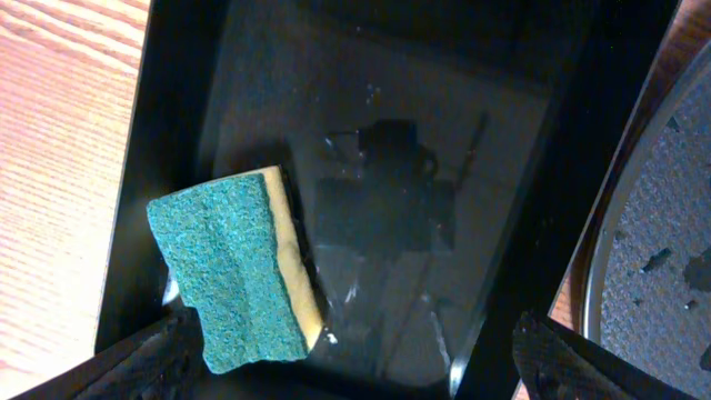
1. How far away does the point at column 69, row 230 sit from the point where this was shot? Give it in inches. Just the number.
8.0
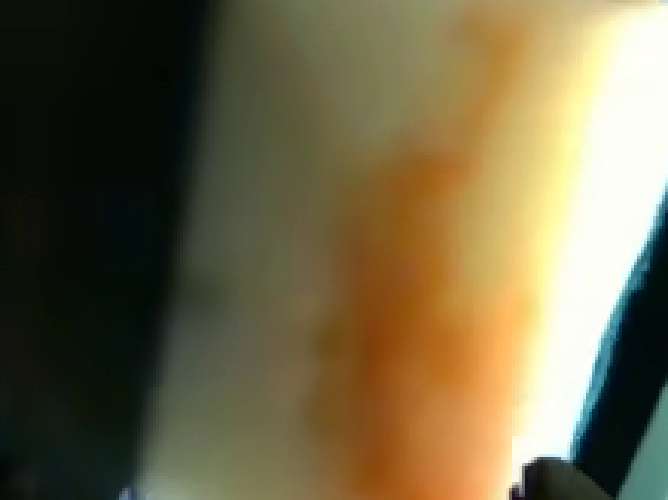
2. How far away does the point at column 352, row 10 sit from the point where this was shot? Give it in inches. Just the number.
4.5
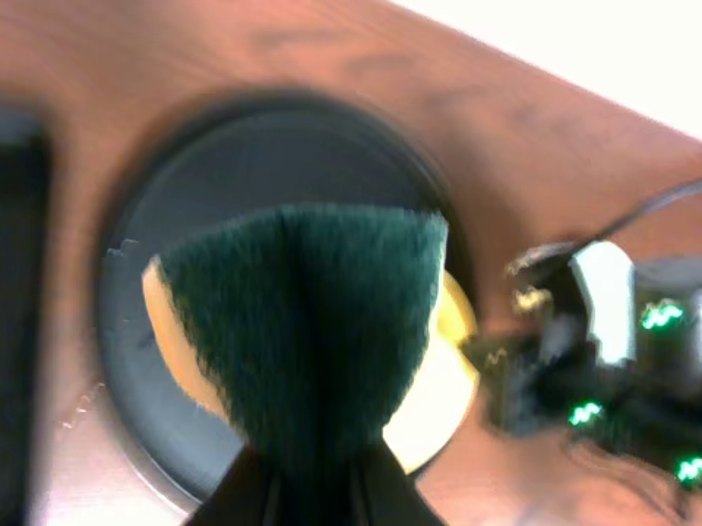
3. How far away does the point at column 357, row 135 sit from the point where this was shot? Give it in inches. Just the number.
17.6
